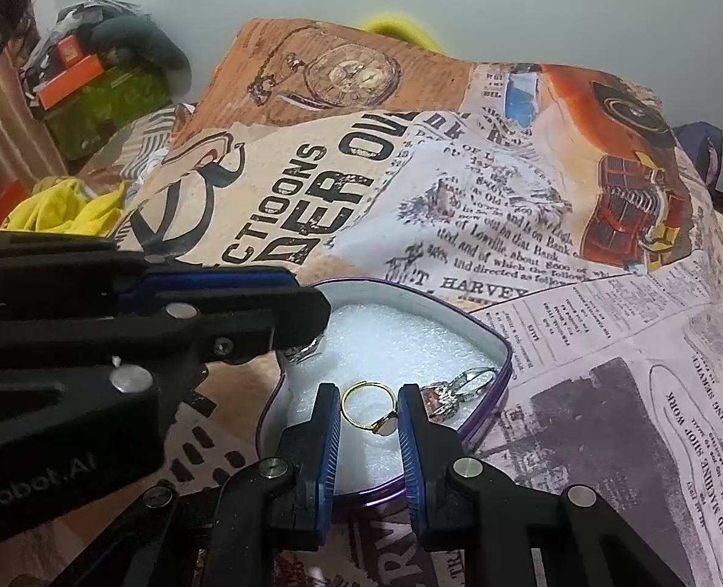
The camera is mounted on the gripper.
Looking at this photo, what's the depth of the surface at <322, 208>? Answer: 23.9 cm
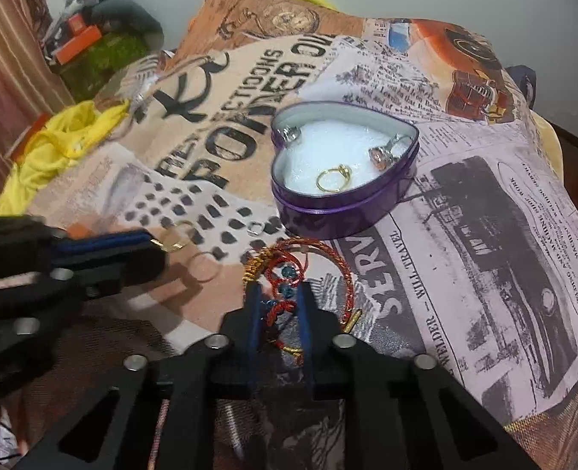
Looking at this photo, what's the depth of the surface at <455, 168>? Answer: 16.0 cm
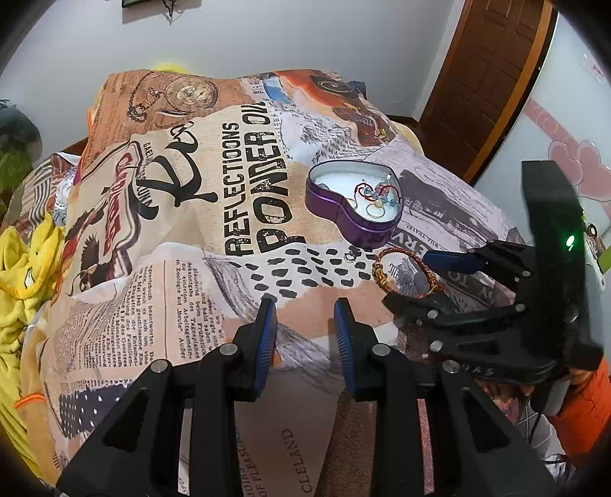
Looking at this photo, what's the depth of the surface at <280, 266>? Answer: 17.6 cm
